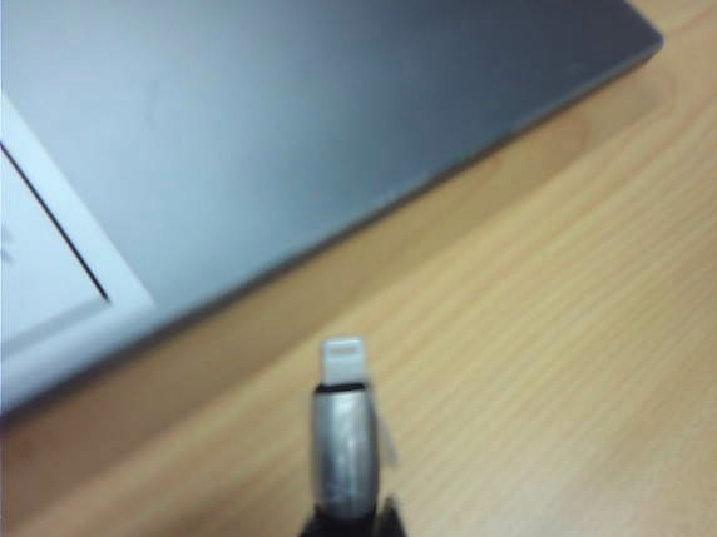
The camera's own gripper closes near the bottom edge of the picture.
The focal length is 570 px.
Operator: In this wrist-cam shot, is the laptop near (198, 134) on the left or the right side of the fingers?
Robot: left
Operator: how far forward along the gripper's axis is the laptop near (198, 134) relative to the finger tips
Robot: 88mm
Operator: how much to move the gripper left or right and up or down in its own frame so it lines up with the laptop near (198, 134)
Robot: left 48mm, up 42mm
